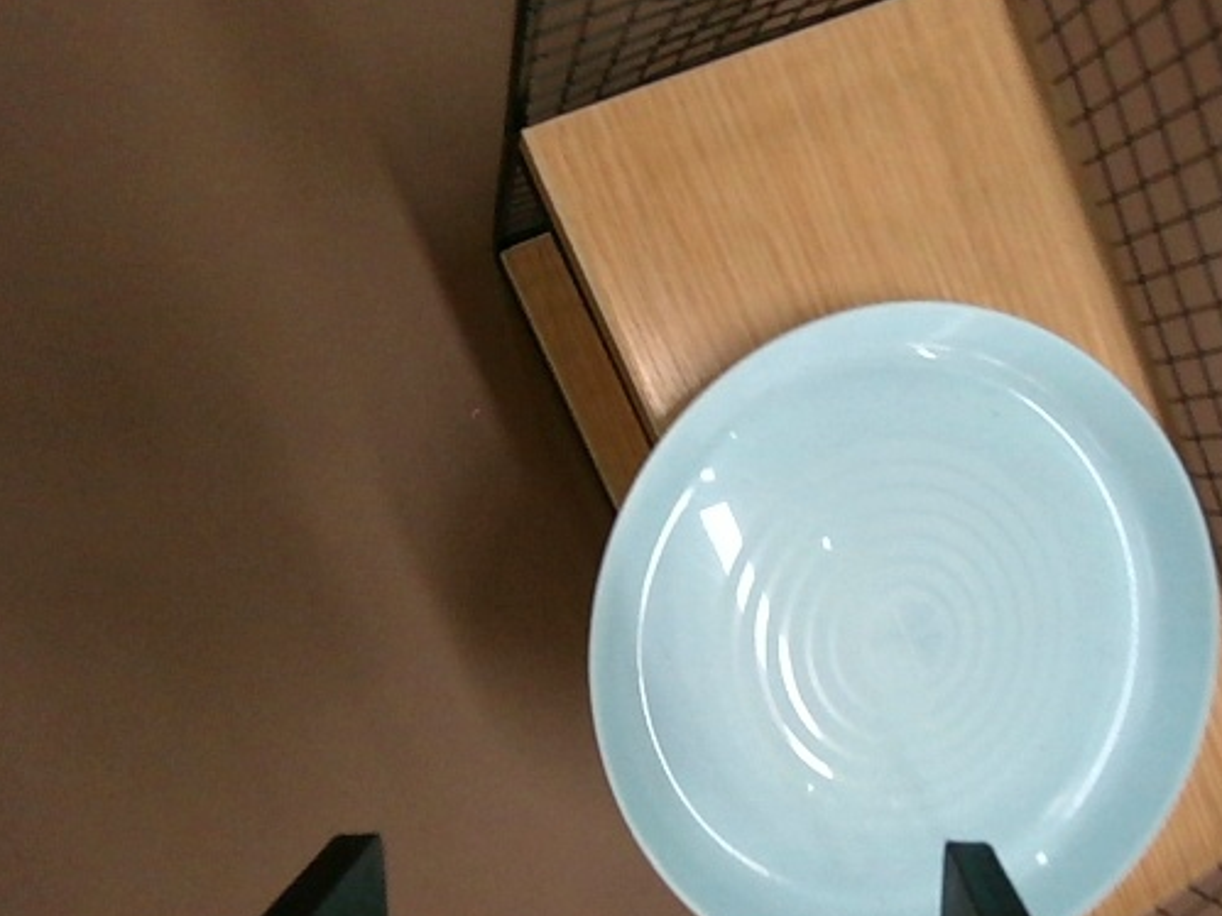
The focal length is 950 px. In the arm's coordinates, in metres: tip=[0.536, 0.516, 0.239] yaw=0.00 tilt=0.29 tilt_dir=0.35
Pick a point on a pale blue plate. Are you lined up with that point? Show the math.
Pale blue plate: pixel (907, 608)
Going straight down, the gripper lands at: (614, 765)
Gap right in the image ~ 0.082 m
Gap up in the image ~ 0.033 m
Image right, in the arm's axes = (cos(yaw), sin(yaw)) = (cos(0.00), sin(0.00)) = (1.000, 0.000)
Image up, in the arm's axes = (-sin(yaw), cos(yaw)) = (0.000, 1.000)
Move = gap right * image right + gap up * image up = 0.082 * (1.000, 0.000) + 0.033 * (0.000, 1.000) = (0.082, 0.033) m
New position = tip + move = (0.536, 0.516) + (0.082, 0.033) = (0.618, 0.549) m
Distance to move = sqrt(0.082**2 + 0.033**2) = 0.088 m
Lined up (within 0.02 m)? 0.088 >= 0.02, so no
